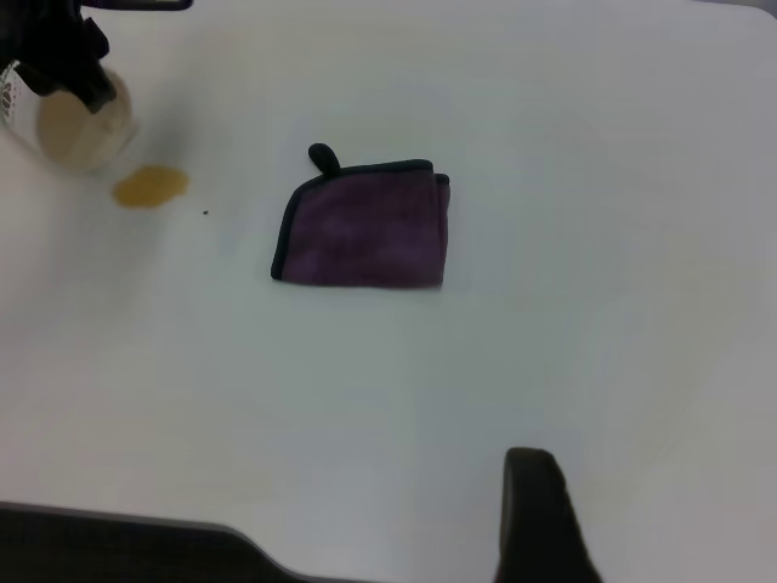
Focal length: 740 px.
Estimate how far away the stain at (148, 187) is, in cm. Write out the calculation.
Real span ≈ 5.7 cm
Endpoints: (118, 203), (181, 171)
Apparent span = √((181 - 118)² + (203 - 171)²) = 71 px
Distance = focal length × real span / apparent span = 740 × 5.7 / 71 = 59.4 cm
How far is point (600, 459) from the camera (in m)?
0.490
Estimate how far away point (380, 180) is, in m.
0.595
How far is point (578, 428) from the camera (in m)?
0.502
